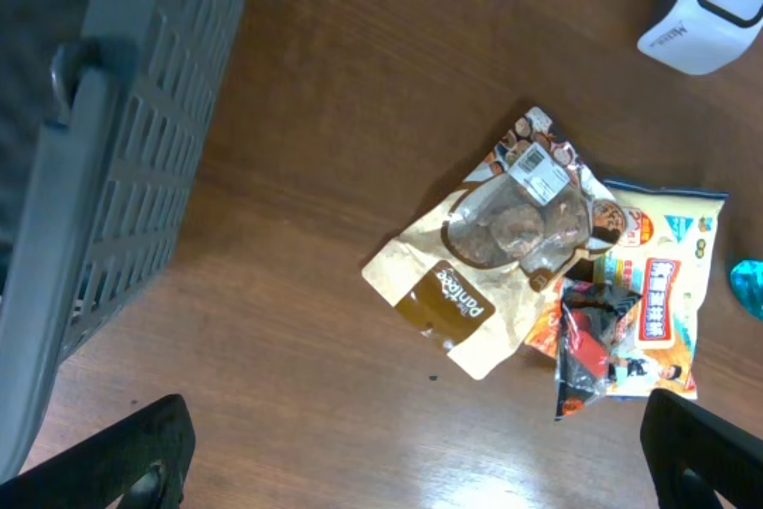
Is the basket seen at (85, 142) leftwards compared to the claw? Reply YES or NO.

YES

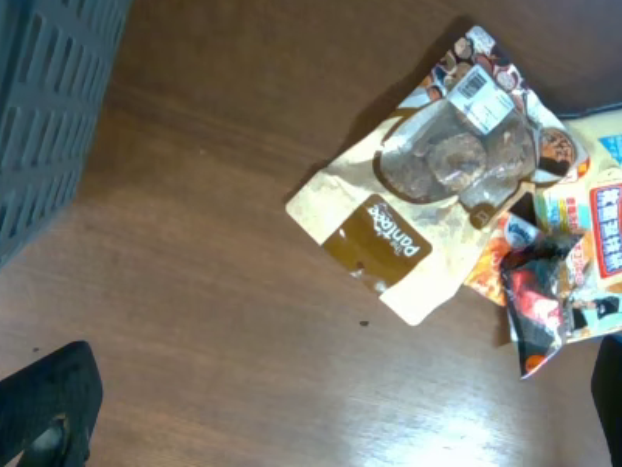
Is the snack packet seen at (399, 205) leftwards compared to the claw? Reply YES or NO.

NO

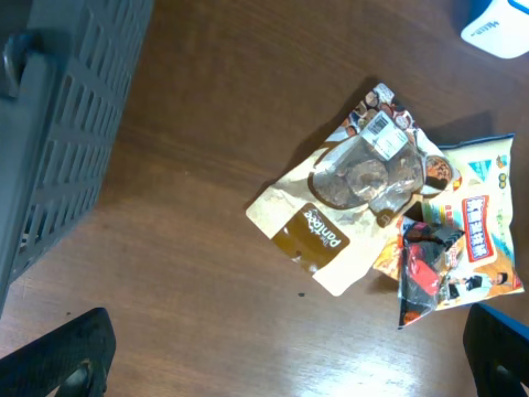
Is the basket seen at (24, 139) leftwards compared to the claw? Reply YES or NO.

YES

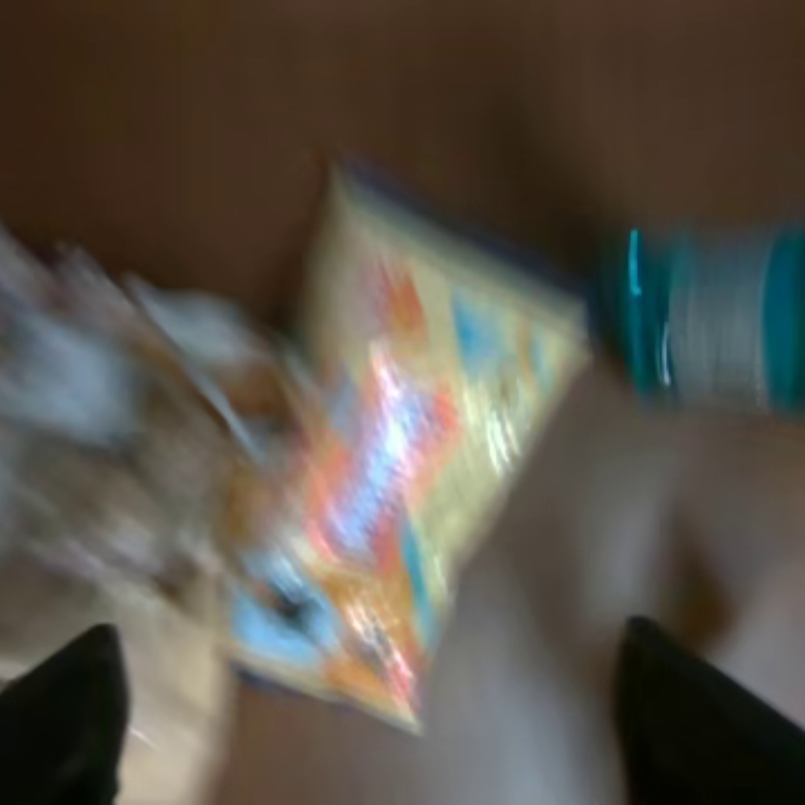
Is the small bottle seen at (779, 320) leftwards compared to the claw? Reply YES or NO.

NO

